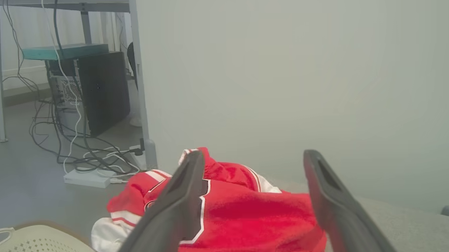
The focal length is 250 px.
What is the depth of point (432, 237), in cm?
33.6
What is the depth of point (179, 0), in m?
0.674
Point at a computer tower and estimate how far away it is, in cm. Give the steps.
Pixel: (95, 83)
Endpoints: (84, 56), (94, 136)
Apparent size = sqrt((94 - 84)^2 + (136 - 56)^2) = 81 px
Physical size ≈ 46.3 cm
Distance = focal length * physical size / apparent size = 250 * 46.3 / 81 = 142.9 cm
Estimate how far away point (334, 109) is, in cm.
64.7
